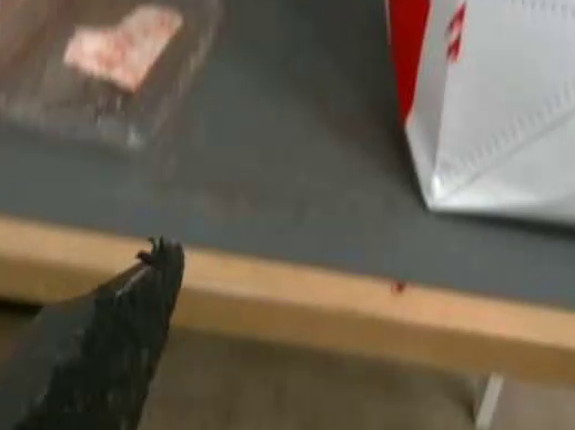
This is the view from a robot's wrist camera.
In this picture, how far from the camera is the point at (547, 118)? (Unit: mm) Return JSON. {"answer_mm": 267}
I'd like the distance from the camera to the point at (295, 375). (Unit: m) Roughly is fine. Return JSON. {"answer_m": 1.20}
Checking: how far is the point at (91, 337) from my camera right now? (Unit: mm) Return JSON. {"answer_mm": 95}
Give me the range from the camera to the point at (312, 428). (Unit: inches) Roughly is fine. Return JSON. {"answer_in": 44}
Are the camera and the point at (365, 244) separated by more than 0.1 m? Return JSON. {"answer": true}
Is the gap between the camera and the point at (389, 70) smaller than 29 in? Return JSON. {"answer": true}
